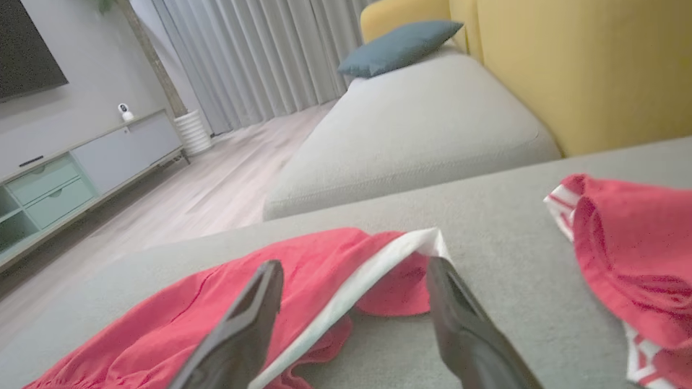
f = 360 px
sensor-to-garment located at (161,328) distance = 27.7 cm.
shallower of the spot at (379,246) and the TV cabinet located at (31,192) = The spot at (379,246).
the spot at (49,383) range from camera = 24.0 cm.
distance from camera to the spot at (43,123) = 246.1 cm.
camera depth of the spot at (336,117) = 107.0 cm.
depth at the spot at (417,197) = 41.8 cm.
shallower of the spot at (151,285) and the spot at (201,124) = The spot at (151,285).
